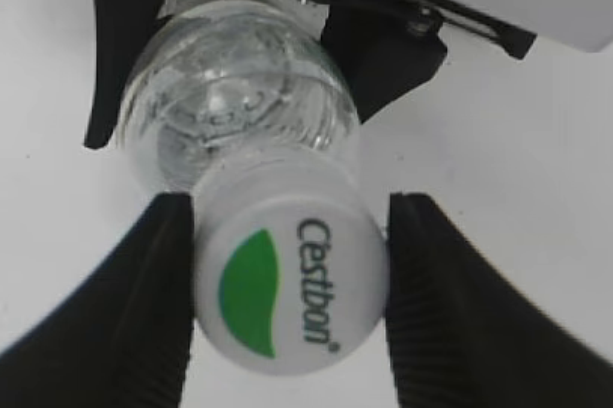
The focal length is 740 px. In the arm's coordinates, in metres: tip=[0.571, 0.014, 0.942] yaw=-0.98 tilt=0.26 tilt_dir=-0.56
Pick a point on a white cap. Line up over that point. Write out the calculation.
White cap: at (286, 277)
Where the gripper would land: (293, 252)
Offset right in the image ≈ -0.003 m
Offset up in the image ≈ 0.002 m
Image right, in the arm's axes = (cos(yaw), sin(yaw)) = (cos(-0.98), sin(-0.98)) = (0.557, -0.830)
Image up, in the arm's axes = (-sin(yaw), cos(yaw)) = (0.830, 0.557)
Move = offset right * image right + offset up * image up = -0.003 * (0.557, -0.830) + 0.002 * (0.830, 0.557) = (0.000, 0.004) m
New position = tip + move = (0.571, 0.014) + (0.000, 0.004) = (0.571, 0.018) m
Length of the move = sqrt(0.000^2 + 0.004^2) = 0.004 m
Lined up before moving (within 0.02 m)? 0.004 < 0.02, so yes
